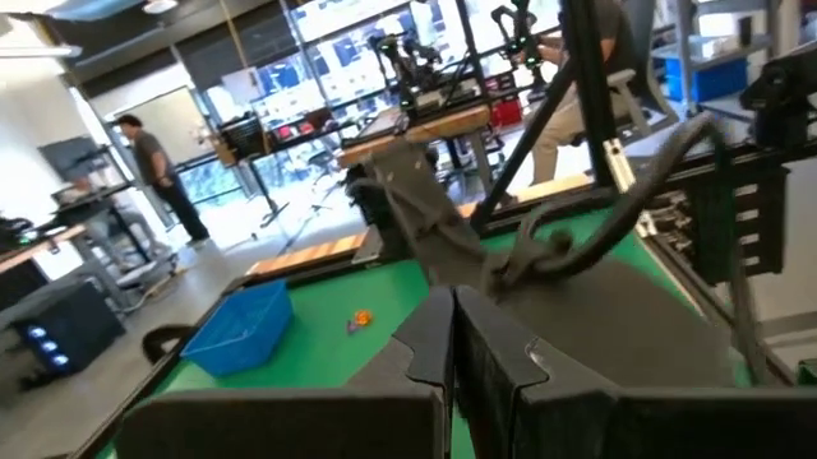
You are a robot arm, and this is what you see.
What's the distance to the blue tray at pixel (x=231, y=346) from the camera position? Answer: Approximately 556 millimetres
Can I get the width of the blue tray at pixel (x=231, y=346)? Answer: Approximately 163 millimetres
